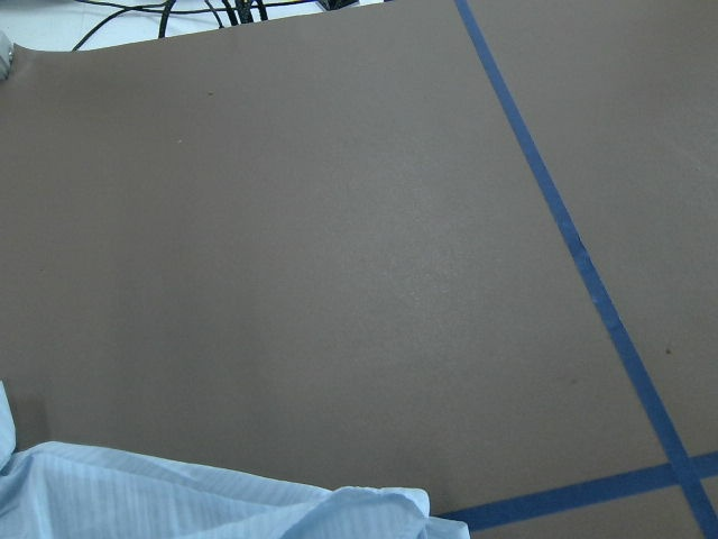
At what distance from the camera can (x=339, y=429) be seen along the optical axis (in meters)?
0.264

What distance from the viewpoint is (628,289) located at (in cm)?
29.8

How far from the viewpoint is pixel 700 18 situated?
1.376 ft

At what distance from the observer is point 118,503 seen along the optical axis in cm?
25.0

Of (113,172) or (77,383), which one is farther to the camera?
(113,172)

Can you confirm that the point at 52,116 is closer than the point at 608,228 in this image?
No

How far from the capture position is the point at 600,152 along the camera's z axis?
352 mm

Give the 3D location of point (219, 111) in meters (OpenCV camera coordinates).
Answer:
(-0.106, -0.117, 0.389)

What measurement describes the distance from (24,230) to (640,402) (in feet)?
1.256

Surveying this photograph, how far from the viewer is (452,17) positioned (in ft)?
1.424

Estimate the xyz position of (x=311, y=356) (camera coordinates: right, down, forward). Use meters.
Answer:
(-0.027, 0.049, 0.285)

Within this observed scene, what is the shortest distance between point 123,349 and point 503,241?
0.759 feet

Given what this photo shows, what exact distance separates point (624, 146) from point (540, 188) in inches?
2.82

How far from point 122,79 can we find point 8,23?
37.4 cm

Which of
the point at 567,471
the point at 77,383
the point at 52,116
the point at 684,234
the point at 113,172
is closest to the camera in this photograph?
the point at 567,471

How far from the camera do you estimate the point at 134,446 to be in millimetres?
266

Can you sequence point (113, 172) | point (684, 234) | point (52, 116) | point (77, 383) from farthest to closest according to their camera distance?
1. point (52, 116)
2. point (113, 172)
3. point (684, 234)
4. point (77, 383)

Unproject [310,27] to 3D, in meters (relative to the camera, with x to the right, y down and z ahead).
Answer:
(-0.042, -0.202, 0.435)

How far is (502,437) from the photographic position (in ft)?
0.849

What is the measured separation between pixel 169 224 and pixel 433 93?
0.211 m

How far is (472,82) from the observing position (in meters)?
0.392

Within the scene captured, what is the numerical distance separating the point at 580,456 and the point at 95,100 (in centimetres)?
41.0

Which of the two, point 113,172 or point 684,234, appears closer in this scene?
point 684,234
